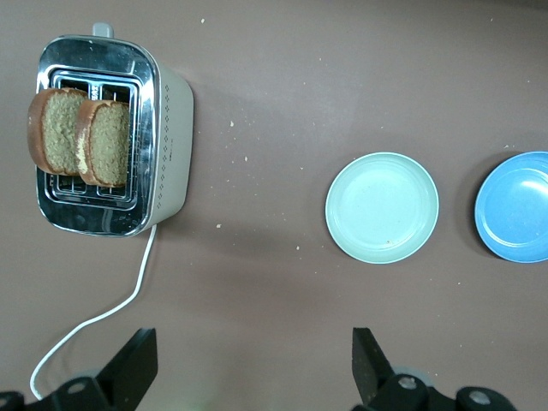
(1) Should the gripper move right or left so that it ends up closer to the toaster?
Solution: left
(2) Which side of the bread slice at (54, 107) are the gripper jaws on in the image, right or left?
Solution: right
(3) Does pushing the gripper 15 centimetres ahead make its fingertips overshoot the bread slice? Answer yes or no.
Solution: No
